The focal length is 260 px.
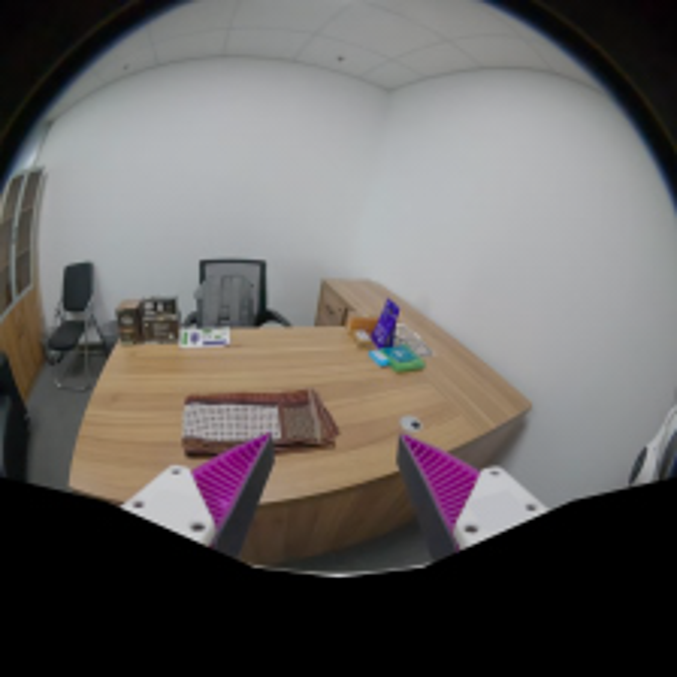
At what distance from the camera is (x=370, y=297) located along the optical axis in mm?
1669

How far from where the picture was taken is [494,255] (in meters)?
1.133

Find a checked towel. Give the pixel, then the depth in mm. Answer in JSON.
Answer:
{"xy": [255, 418], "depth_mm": 596}

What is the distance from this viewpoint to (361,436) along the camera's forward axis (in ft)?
2.095

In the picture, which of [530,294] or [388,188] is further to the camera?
[388,188]

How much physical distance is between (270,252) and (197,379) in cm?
148.3

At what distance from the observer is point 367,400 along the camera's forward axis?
772 millimetres

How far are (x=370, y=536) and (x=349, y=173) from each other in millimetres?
2422

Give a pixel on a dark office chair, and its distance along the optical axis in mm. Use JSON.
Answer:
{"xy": [234, 294], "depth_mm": 1325}

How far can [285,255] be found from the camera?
2009 mm

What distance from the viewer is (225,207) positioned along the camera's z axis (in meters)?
1.628

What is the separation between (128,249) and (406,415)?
208.9cm

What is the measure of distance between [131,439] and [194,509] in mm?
598

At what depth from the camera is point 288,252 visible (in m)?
2.008

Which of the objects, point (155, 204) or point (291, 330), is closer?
point (291, 330)

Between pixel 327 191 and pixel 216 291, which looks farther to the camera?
pixel 327 191

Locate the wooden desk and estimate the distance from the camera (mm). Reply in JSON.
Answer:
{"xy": [349, 424], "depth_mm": 669}

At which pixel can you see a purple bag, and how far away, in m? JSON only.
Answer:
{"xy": [385, 318], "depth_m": 1.062}

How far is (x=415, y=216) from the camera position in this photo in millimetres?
1625

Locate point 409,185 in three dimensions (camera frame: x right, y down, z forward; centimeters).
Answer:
(50.5, -108.6, 162.4)

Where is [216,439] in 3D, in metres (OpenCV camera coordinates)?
(-0.272, 0.227, 0.510)
